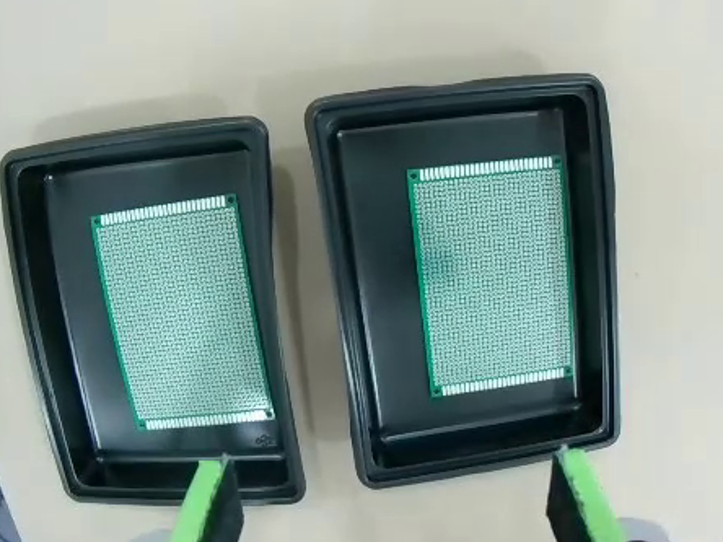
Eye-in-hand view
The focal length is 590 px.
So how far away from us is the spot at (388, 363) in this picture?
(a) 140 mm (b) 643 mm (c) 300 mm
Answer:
(c)
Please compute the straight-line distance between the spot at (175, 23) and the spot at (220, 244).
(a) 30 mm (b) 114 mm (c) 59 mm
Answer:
(b)
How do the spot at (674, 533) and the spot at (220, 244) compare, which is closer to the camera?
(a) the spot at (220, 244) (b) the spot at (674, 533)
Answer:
(a)
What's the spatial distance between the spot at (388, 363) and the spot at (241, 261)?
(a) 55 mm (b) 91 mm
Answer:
(b)
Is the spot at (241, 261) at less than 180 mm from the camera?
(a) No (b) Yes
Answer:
(a)
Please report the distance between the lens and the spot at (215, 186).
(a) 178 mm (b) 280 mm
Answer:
(b)
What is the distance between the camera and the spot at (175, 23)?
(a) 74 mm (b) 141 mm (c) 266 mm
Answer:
(c)
